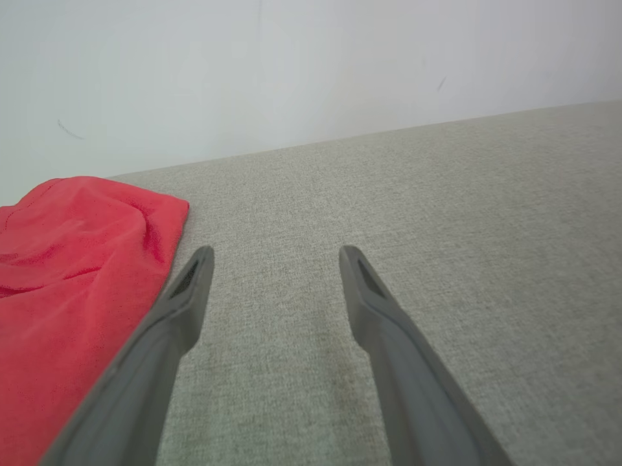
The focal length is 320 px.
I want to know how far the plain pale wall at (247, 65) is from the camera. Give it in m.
0.412 metres, roughly.
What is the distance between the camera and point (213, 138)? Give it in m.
Point (213, 138) sits about 0.456 metres away.
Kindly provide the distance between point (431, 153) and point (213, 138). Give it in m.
~0.316 metres
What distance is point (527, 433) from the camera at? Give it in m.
0.108 metres, roughly.
